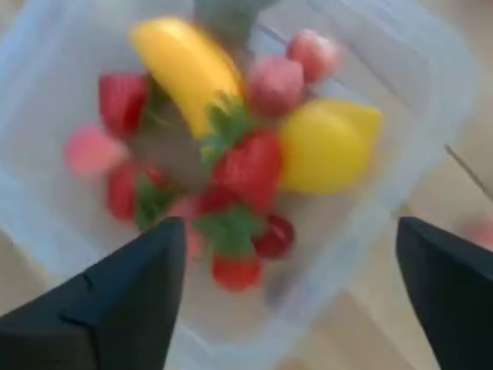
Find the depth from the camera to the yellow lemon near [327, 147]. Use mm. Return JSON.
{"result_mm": 192}
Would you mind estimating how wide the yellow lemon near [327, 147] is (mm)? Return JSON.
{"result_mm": 43}
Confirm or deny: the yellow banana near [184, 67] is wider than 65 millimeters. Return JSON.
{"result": false}
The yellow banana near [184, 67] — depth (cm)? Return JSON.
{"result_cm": 20.6}
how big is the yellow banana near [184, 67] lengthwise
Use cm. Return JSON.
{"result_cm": 5.3}
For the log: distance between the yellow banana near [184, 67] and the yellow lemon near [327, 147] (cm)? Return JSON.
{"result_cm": 7.8}
